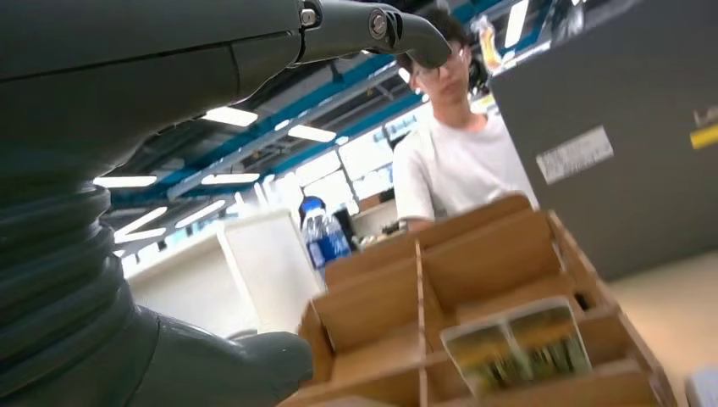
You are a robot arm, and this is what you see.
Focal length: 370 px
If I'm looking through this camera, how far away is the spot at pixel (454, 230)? 0.305 m
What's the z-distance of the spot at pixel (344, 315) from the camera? 0.306 m
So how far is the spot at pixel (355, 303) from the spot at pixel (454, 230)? 0.102 m
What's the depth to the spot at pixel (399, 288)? 0.296 m
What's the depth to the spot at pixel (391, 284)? 0.296 m
